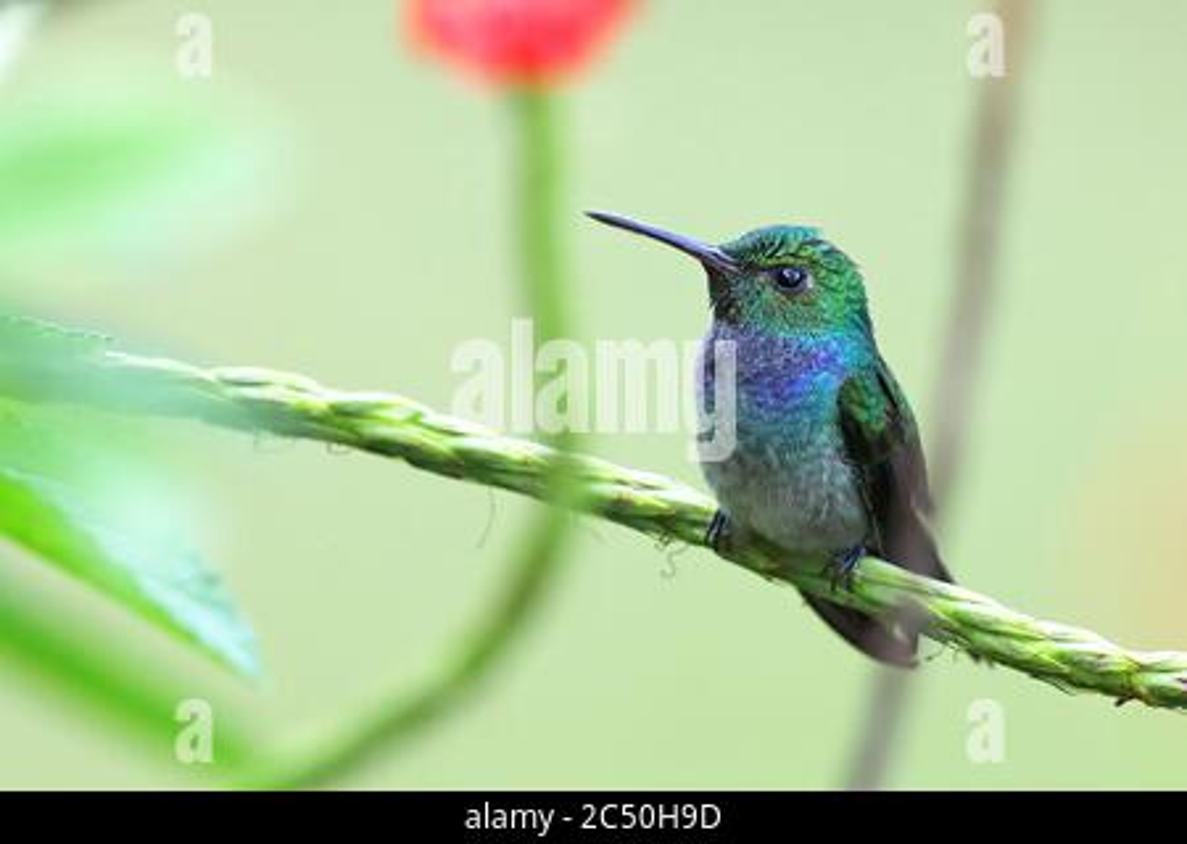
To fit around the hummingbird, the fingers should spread 26 mm.
